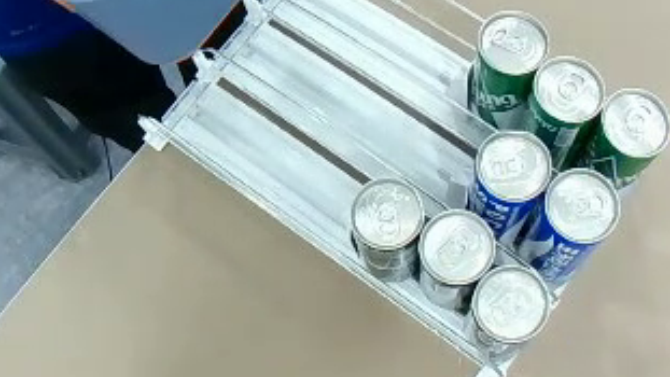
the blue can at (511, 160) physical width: 5 cm.
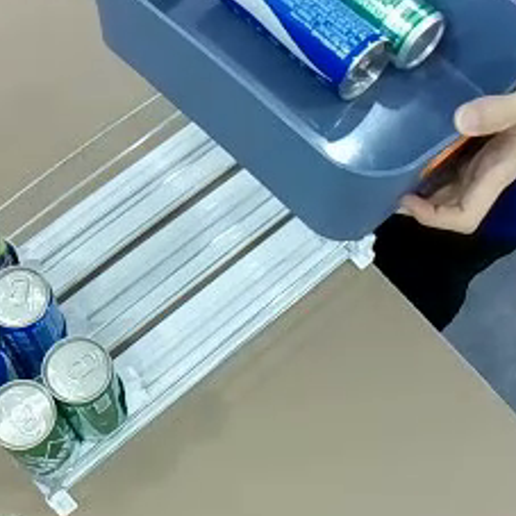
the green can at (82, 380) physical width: 5 cm.
